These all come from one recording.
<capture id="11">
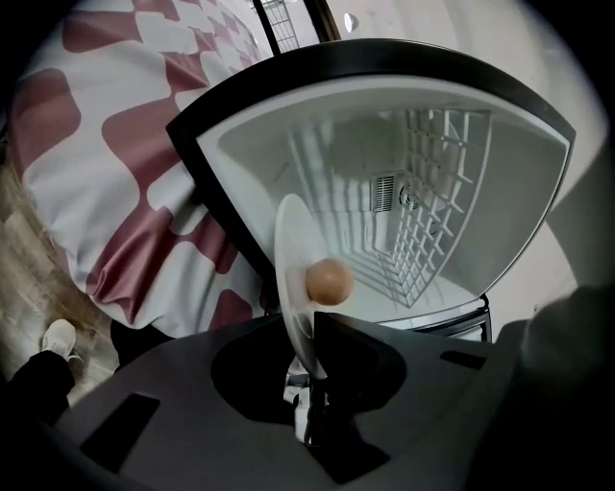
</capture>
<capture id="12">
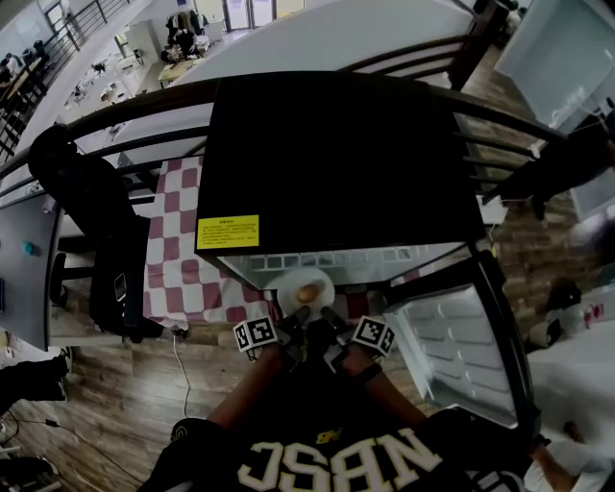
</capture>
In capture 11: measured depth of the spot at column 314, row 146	23.1 centimeters
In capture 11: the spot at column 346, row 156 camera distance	24.0 centimeters
